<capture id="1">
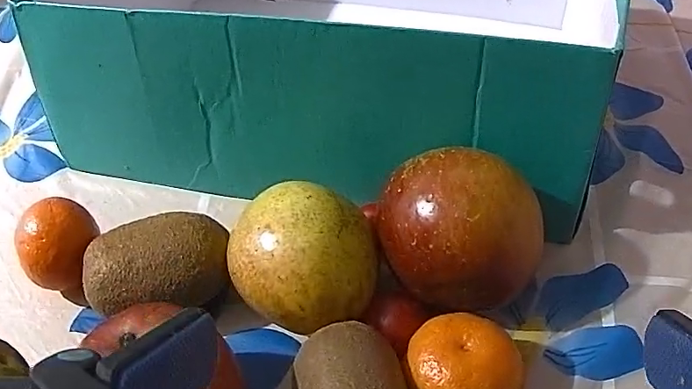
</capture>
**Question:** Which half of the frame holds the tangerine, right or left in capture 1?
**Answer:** Right

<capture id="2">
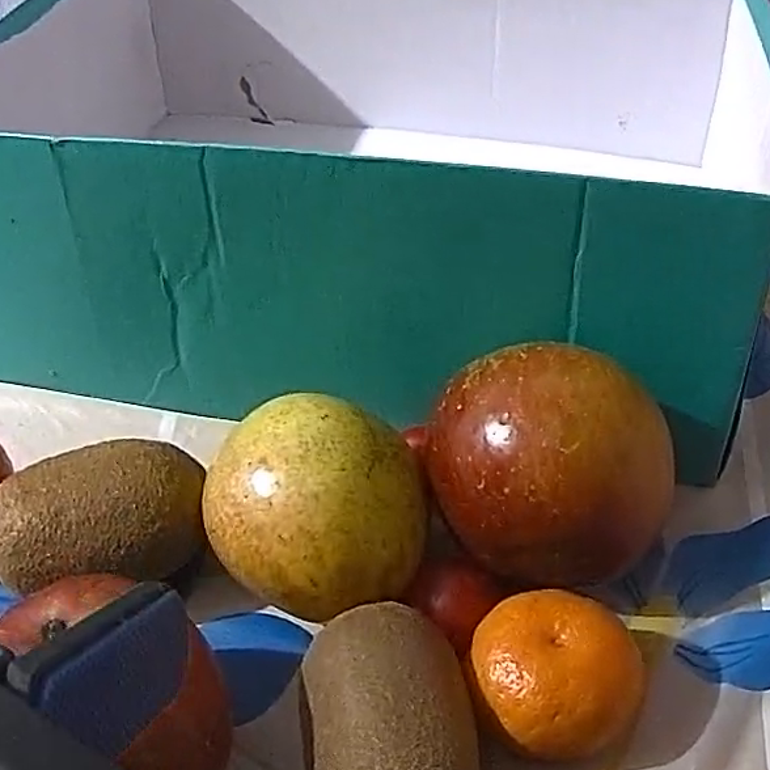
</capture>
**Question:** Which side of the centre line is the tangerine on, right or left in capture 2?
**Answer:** Right

